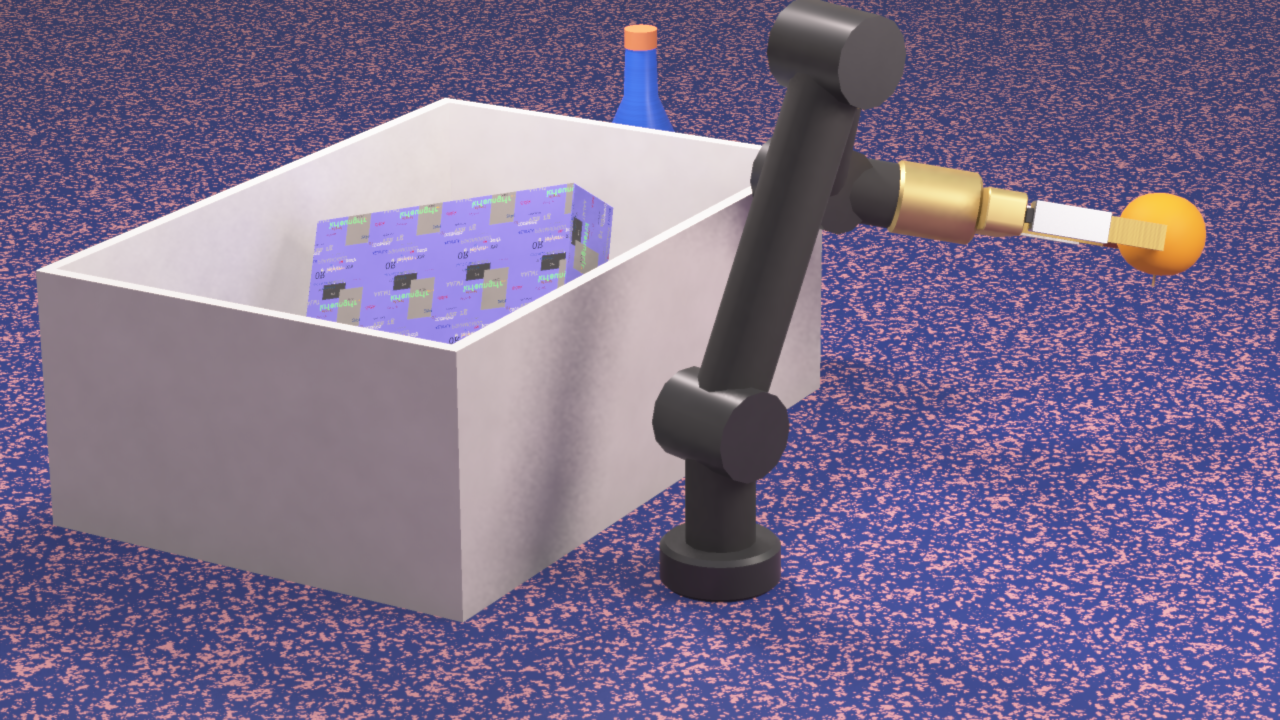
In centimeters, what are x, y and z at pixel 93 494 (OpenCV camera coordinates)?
(-44.4, 10.9, 274.2)

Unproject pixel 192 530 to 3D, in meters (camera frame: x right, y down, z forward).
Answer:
(-0.358, 0.136, 2.699)

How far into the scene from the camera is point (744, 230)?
2602mm

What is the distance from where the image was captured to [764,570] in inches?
103.19

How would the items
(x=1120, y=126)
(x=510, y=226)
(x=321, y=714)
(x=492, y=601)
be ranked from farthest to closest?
(x=1120, y=126) → (x=510, y=226) → (x=492, y=601) → (x=321, y=714)

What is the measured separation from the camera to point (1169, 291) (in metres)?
3.33

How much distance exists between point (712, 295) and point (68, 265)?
0.54 meters

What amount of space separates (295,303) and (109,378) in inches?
13.41

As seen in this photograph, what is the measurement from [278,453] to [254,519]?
0.07 meters

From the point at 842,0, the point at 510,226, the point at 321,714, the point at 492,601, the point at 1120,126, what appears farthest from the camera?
the point at 842,0

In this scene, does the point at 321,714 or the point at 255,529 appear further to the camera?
the point at 255,529

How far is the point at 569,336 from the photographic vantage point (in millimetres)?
2658

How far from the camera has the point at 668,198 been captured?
3.08 m

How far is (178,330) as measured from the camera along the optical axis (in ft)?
8.68

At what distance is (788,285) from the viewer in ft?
8.49

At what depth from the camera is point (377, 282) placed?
2900 mm

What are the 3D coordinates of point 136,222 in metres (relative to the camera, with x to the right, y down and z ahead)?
(-0.531, -0.145, 3.565)

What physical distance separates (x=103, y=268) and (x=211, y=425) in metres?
0.19

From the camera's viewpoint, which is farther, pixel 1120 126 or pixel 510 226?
pixel 1120 126

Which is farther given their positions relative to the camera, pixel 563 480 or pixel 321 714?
pixel 563 480

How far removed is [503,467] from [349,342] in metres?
0.15

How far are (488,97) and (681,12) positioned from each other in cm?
48.2

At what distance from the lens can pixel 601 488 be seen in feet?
9.01
